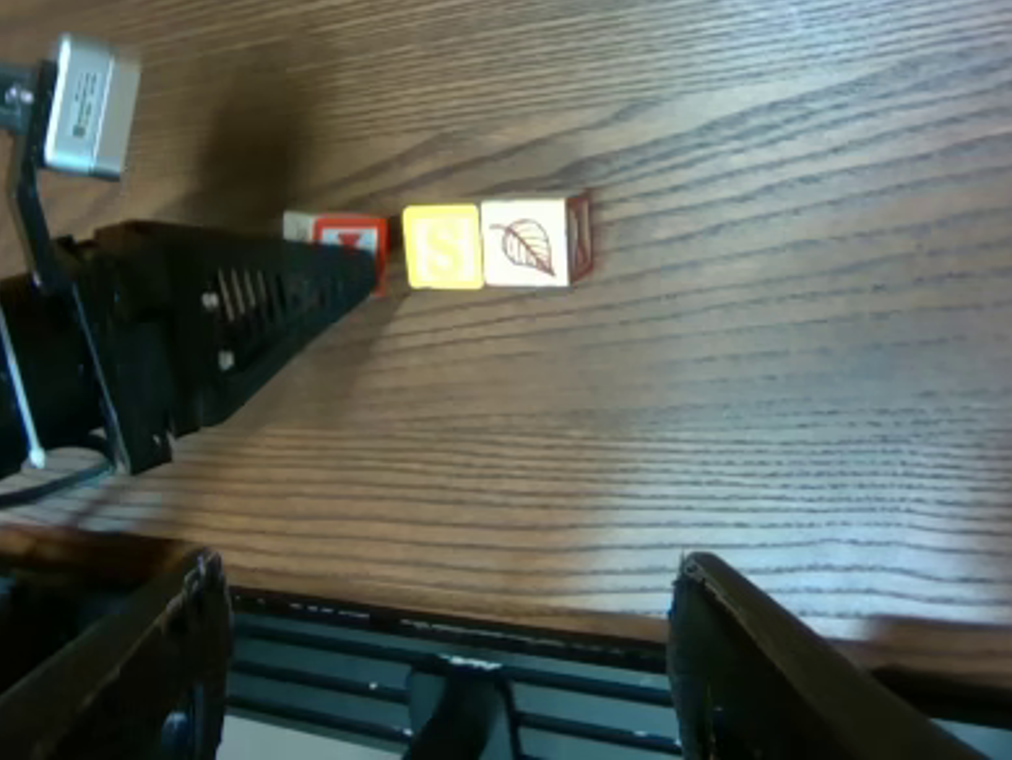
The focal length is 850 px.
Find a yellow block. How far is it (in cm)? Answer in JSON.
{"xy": [443, 227], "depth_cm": 29.8}
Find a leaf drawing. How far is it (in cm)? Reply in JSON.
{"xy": [524, 243], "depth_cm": 28.5}
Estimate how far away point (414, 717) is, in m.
0.352
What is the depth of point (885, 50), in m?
0.254
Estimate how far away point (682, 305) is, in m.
0.297
